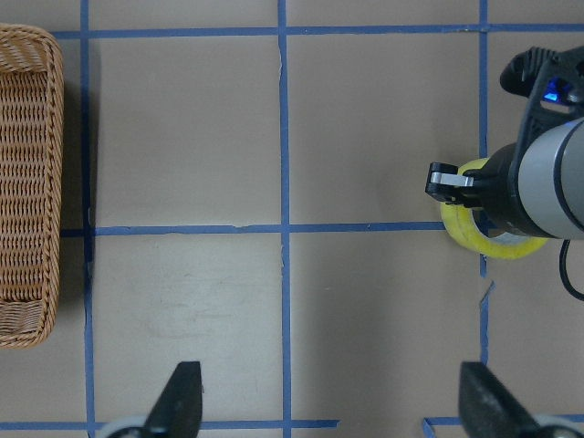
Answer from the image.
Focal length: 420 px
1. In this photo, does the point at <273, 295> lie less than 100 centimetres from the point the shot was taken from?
yes
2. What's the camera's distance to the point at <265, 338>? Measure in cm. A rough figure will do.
52
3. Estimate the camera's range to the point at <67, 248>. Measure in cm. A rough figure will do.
52
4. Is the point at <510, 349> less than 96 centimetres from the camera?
yes
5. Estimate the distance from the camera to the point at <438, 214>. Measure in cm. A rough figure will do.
51
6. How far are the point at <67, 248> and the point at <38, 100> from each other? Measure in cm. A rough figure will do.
18
